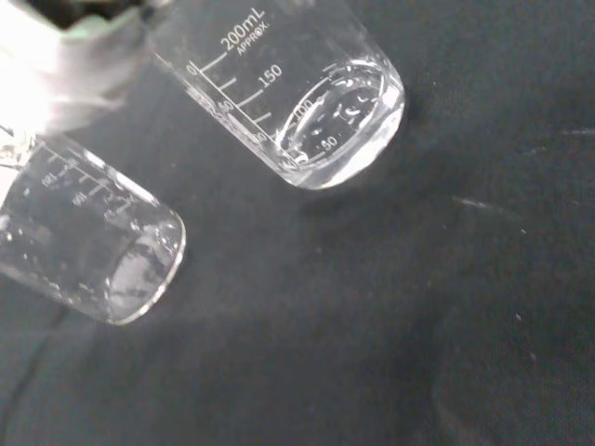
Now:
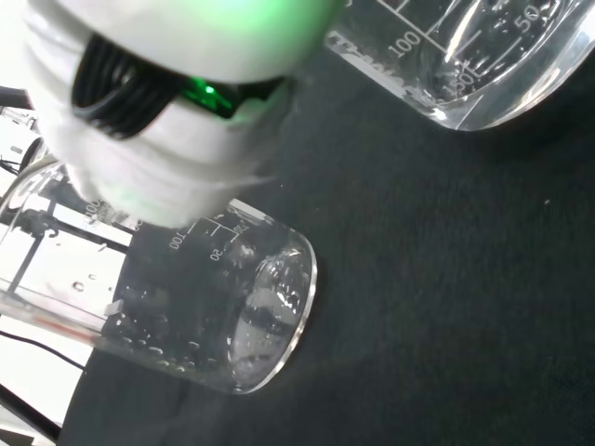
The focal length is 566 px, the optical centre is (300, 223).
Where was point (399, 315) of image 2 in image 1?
[227, 294]
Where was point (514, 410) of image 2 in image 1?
[268, 364]
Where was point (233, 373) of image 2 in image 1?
[108, 307]
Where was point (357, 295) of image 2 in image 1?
[206, 272]
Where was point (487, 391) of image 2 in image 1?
[259, 352]
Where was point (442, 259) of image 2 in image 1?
[261, 264]
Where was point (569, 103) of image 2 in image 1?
[352, 188]
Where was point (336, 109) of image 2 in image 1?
hidden
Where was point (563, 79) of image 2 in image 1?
[353, 172]
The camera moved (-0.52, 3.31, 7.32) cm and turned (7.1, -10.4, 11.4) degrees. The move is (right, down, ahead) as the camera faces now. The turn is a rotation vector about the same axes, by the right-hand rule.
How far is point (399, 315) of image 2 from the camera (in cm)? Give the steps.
Match in image 1: (227, 294)
Lens distortion: small
Without the rotation = (227, 294) rotated by (-7.1, 10.4, -11.4) degrees = (352, 369)
Shift in y = 369 - 315 = 54 px
Pixels from centre = 369 - 223 = 146 px
Depth = (focal length * move down - pixels from centre * move ahead) / shift = (566 * 3.31 - 146 * 7.32) / 54 = (1873.46 - 1068.72) / 54 = 804.74 / 54 = 14.9 cm
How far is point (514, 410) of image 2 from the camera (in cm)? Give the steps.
Match in image 1: (268, 364)
Lens distortion: small
Without the rotation = (268, 364) rotated by (-7.1, 10.4, -11.4) degrees = (409, 436)
Shift in x = 409 - 514 = -105 px
Pixels from centre = 409 - 300 = 109 px
Depth = (focal length * move right - pixels from centre * move ahead) / shift = (566 * (-0.52) - 109 * 7.32) / (-105) = (-294.32 - 797.88) / (-105) = -1092.2 / (-105) = 10.4 cm
